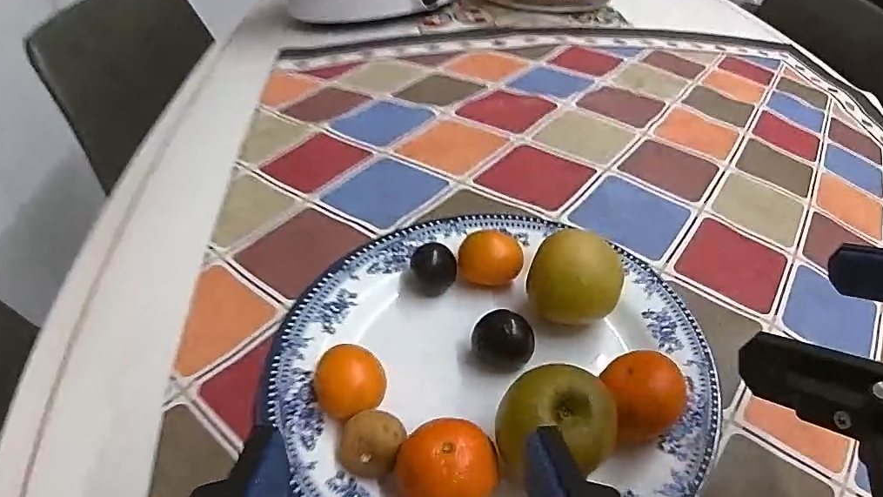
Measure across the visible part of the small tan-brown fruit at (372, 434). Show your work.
Real span ≈ 2.9 cm
Endpoints: (354, 475), (383, 411)
Span in the image = sqrt((383 - 354)^2 + (475 - 411)^2) = 70 px
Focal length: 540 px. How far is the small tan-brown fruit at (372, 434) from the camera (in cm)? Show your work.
Distance from the camera = focal length * real span / span in the image = 540 * 2.9 / 70 = 22.4 cm
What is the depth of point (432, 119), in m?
0.44
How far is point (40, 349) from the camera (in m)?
0.30
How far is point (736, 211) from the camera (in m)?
0.32
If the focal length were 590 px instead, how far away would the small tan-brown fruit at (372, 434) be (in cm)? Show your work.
Distance from the camera = focal length * real span / span in the image = 590 * 2.9 / 70 = 24.4 cm
